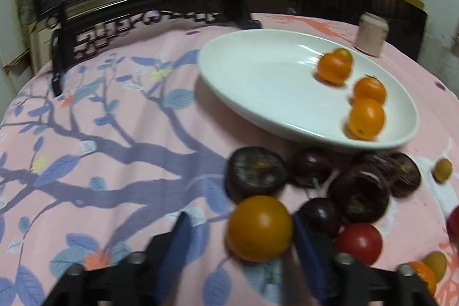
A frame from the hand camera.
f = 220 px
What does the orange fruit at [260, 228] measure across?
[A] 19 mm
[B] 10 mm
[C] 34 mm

C

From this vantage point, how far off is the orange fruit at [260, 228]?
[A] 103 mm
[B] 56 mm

A

